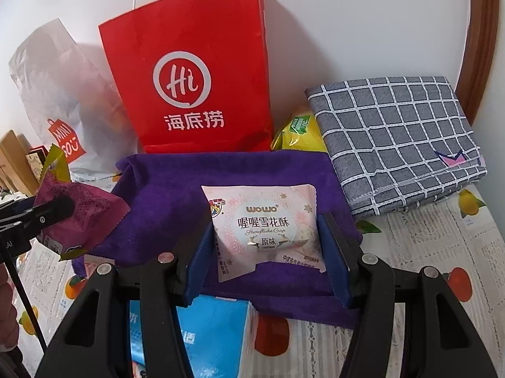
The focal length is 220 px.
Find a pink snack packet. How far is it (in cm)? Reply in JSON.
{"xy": [267, 231], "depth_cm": 9.6}
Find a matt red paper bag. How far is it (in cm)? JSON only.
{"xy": [193, 68], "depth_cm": 24.7}
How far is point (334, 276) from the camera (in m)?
0.08
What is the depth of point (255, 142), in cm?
33.0
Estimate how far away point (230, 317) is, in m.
0.14
